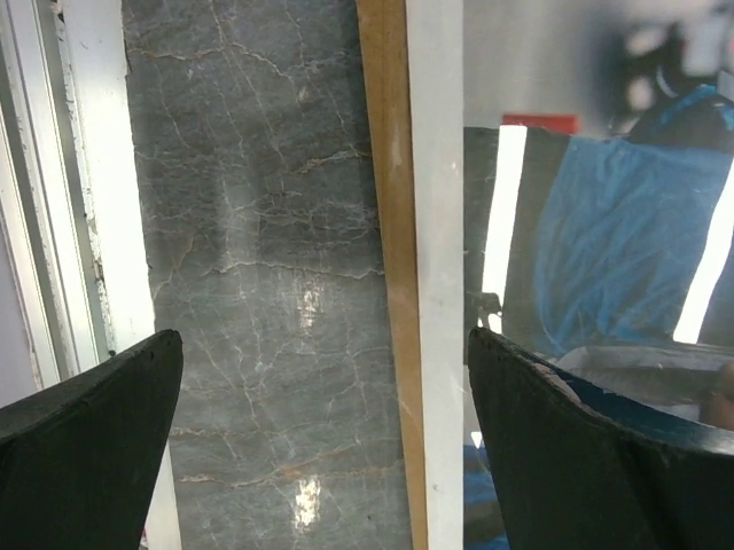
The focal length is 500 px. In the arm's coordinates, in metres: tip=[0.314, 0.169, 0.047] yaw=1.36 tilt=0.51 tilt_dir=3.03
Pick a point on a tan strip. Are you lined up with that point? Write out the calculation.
Tan strip: at (393, 189)
Where the gripper would land: (328, 291)
Offset right in the image: about 0.022 m
Offset up in the image: about 0.039 m
Image right, in the arm's axes = (cos(yaw), sin(yaw)) = (cos(1.36), sin(1.36)) = (0.209, 0.978)
Image up, in the arm's axes = (-sin(yaw), cos(yaw)) = (-0.978, 0.209)
Move = offset right * image right + offset up * image up = 0.022 * (0.209, 0.978) + 0.039 * (-0.978, 0.209) = (-0.034, 0.030) m
New position = tip + move = (0.314, 0.169) + (-0.034, 0.030) = (0.280, 0.199) m
Length of the move = sqrt((-0.034)^2 + 0.030^2) = 0.045 m
Lined up (within 0.02 m)? 0.045 >= 0.02, so no
